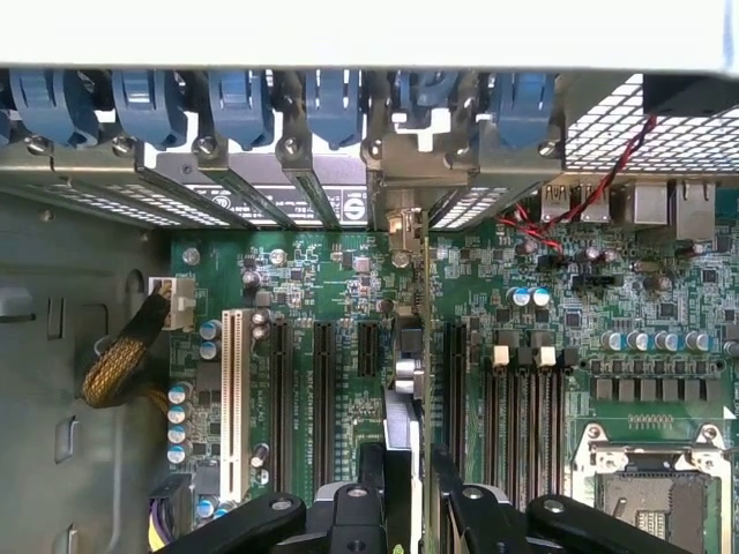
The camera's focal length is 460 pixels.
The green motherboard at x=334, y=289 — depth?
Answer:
That's 218 mm.
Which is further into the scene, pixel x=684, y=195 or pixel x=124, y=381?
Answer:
Pixel x=684, y=195 is the more distant one.
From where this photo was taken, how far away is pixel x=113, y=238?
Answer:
182 mm or so.
